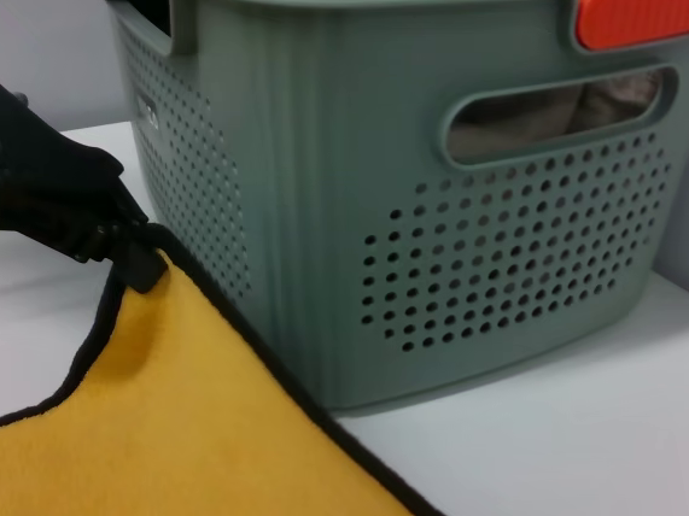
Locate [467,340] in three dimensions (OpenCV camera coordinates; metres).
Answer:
(0.066, 0.044, 0.389)

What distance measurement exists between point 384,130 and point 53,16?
454 mm

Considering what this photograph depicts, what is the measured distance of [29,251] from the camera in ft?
1.687

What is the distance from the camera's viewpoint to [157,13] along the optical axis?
39.4 cm

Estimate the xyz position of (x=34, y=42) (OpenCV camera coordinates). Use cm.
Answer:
(-26.1, -18.1, 63.2)

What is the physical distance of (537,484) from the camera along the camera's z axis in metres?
0.347

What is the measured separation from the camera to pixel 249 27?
274 mm

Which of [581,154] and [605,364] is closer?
[581,154]

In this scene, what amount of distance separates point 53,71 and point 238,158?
1.317ft

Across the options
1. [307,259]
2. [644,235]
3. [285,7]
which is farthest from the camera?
[644,235]

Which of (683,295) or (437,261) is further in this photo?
(683,295)

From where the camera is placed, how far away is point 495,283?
0.371 m

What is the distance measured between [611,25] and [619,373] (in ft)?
0.695

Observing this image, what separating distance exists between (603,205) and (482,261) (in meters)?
0.073

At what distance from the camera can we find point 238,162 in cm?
32.5

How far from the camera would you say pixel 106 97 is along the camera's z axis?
2.225 feet

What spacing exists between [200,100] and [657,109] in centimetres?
21.9

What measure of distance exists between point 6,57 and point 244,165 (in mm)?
408

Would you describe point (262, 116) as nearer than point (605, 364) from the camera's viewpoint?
Yes

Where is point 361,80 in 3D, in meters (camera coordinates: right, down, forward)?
(0.006, -0.066, 0.274)

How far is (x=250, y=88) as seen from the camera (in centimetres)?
29.0

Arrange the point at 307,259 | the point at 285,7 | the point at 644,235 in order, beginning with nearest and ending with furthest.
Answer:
the point at 285,7 < the point at 307,259 < the point at 644,235

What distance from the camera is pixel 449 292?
360 mm
